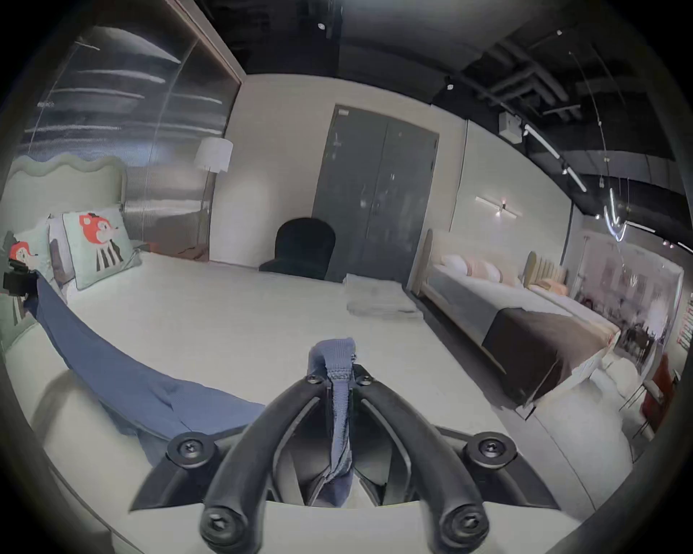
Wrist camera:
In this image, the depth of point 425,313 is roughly 2.19 m.
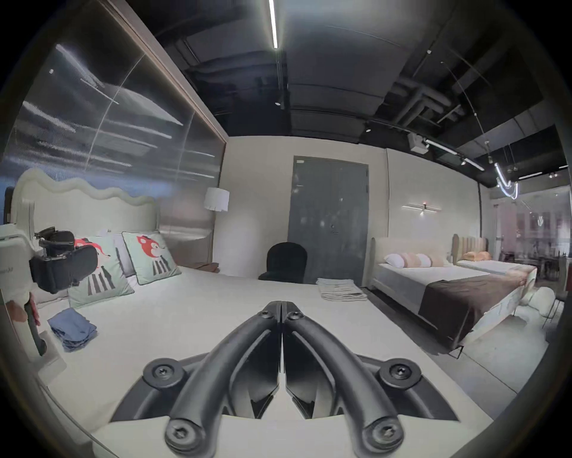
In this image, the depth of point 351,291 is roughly 1.02 m.
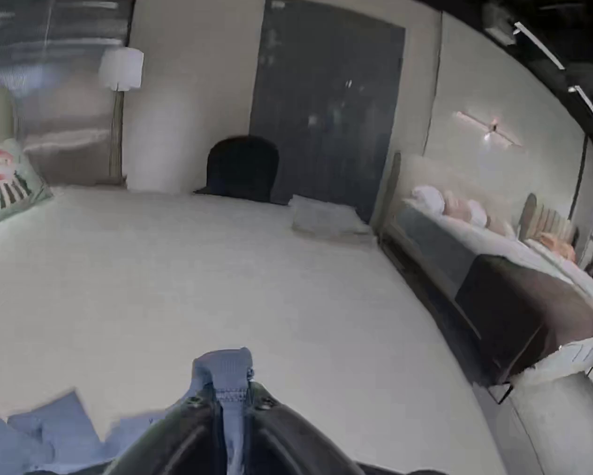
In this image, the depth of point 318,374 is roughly 0.38 m.
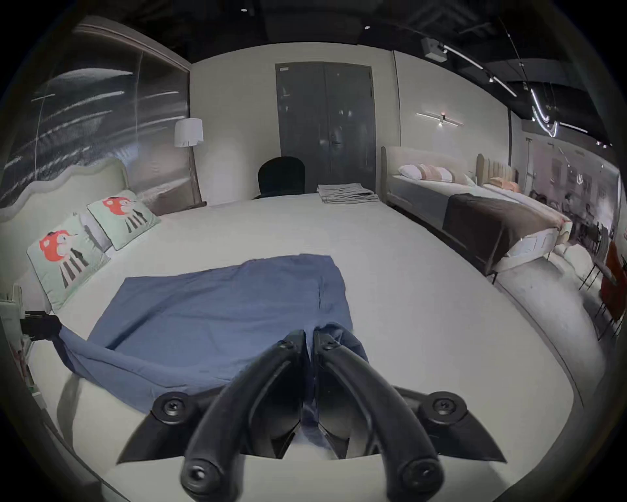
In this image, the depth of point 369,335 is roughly 0.26 m.
